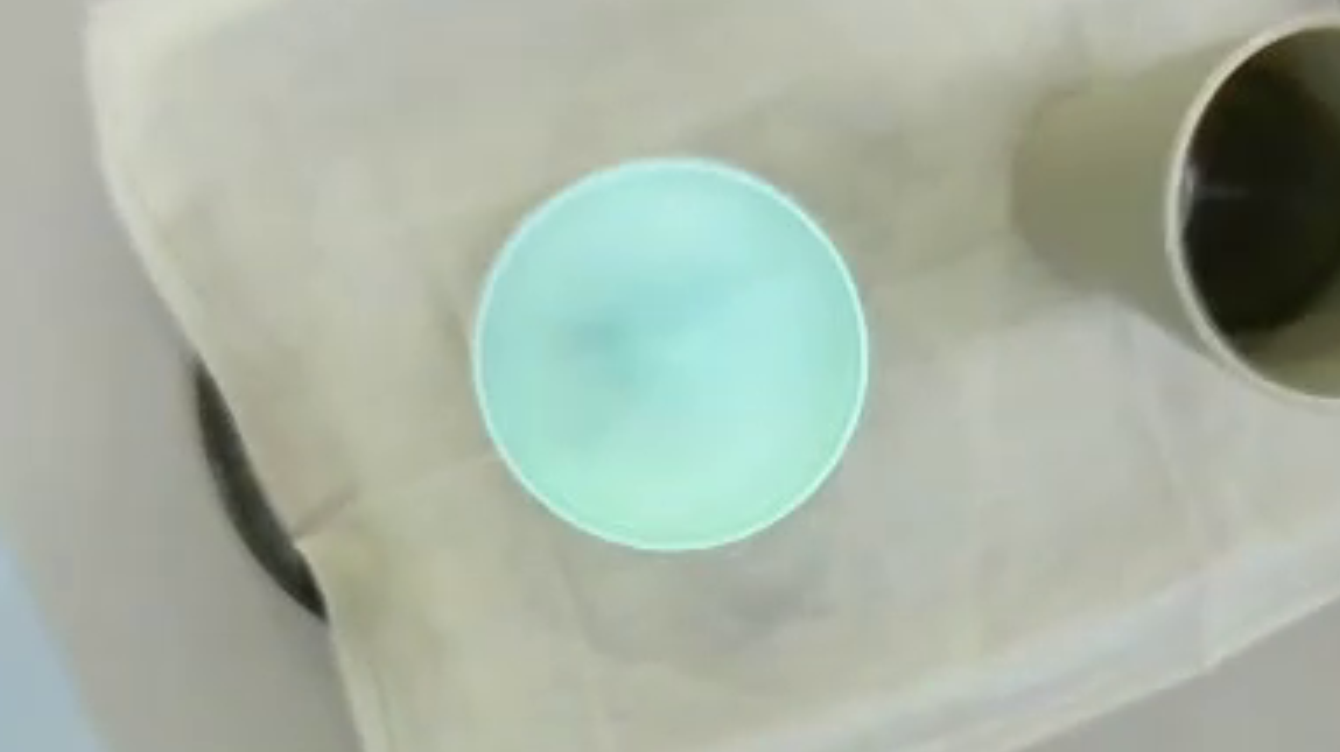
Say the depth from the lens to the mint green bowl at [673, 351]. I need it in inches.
15.5 in

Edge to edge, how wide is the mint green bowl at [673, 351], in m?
0.114 m

